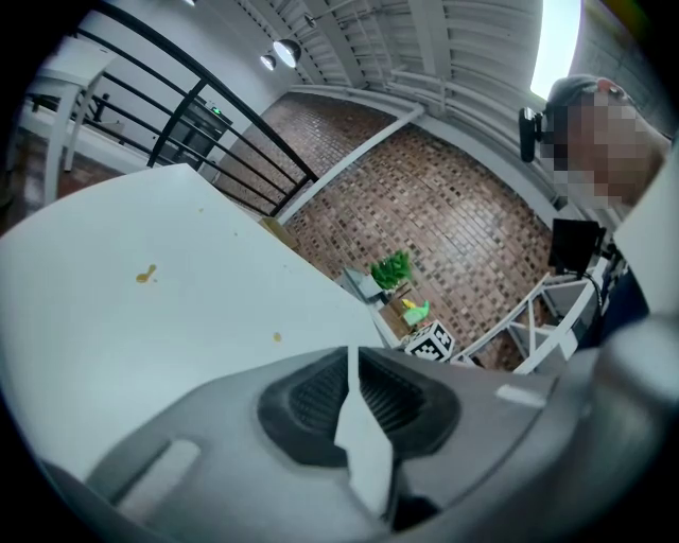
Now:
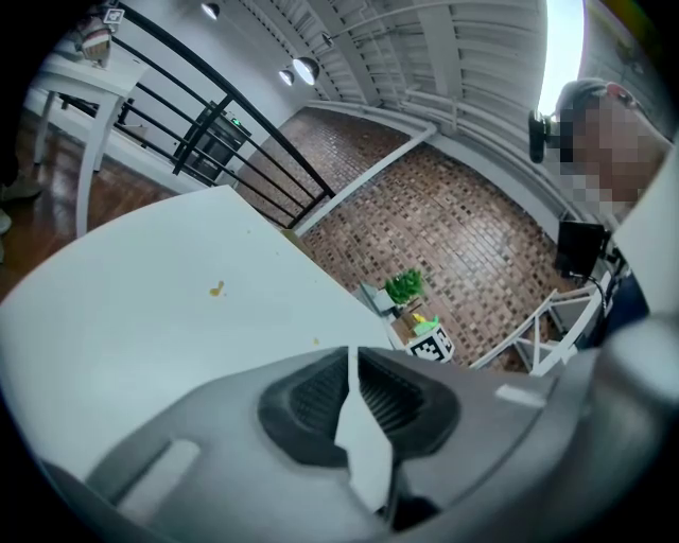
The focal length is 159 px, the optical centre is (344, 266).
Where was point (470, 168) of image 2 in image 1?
[459, 149]
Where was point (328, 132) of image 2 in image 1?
[311, 115]
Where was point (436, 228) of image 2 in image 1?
[424, 210]
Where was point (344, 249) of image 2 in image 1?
[329, 235]
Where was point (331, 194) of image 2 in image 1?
[314, 178]
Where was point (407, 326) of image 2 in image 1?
[396, 312]
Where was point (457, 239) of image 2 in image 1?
[447, 221]
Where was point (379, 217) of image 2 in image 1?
[365, 201]
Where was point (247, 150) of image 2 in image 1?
[229, 139]
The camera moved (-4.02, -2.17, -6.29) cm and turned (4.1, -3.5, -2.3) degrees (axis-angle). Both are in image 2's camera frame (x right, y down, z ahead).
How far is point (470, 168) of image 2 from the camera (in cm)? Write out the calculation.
Match in image 1: (459, 149)
Lens distortion: too large to triangulate
Depth: about 126.8 cm
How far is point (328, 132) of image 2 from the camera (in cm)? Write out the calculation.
Match in image 1: (311, 115)
Lens distortion: too large to triangulate
Depth: about 256.4 cm
